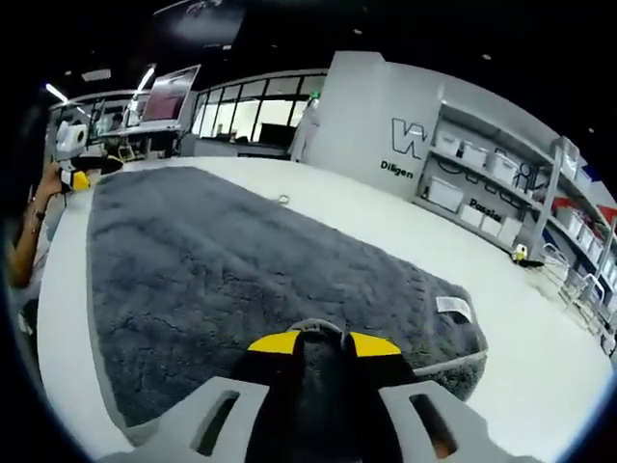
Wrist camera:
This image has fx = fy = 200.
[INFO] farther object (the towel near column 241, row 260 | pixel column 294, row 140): Pixel column 294, row 140.
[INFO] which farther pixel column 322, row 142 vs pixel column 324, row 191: Pixel column 322, row 142.
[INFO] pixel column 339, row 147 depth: 2.66 m.
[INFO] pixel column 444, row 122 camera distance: 1.90 m.
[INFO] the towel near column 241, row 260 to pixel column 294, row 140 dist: 2.76 m.
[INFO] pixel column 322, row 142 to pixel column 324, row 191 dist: 2.48 m.
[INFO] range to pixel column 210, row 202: 0.29 m.
